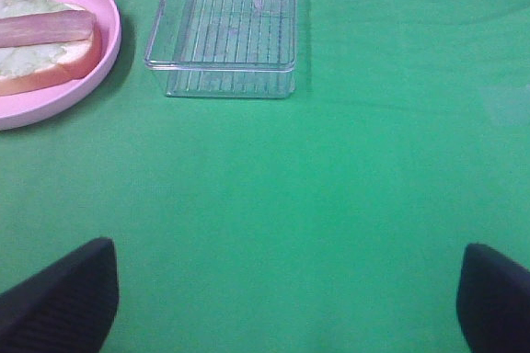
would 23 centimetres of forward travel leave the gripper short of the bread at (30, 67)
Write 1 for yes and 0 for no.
1
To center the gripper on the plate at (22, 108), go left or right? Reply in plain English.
To line up with the plate at (22, 108), the gripper must shift left.
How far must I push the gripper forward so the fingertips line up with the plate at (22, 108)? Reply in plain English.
Measured along the approach axis, the fingertips are short of the plate at (22, 108) by 0.305 metres.
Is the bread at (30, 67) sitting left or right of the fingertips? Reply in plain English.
The side of the gripper that the bread at (30, 67) is on is the left.
